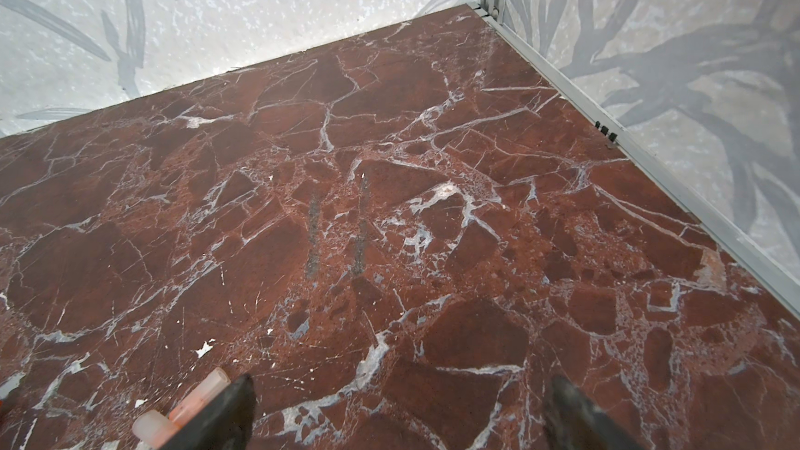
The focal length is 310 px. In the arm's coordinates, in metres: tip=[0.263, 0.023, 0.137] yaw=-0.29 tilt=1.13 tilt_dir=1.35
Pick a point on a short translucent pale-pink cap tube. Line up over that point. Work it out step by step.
Short translucent pale-pink cap tube: pixel (153, 429)
Spot straight below the gripper: (422, 429)
Gap right in the picture ≈ -0.176 m
Gap up in the picture ≈ 0.002 m
Picture right, in the arm's axes = (cos(yaw), sin(yaw)) = (cos(-0.29), sin(-0.29)) = (0.958, -0.286)
Picture up, in the arm's axes = (-sin(yaw), cos(yaw)) = (0.286, 0.958)
Move = gap right · picture right + gap up · picture up = -0.176 · (0.958, -0.286) + 0.002 · (0.286, 0.958) = (-0.168, 0.052) m
Goal = tip + move = (0.263, 0.023) + (-0.168, 0.052) = (0.095, 0.075) m
Length of the move = √((-0.168)² + 0.052²) = 0.176 m
Lined up before moving (within 0.02 m)? 0.176 ≥ 0.02, so no
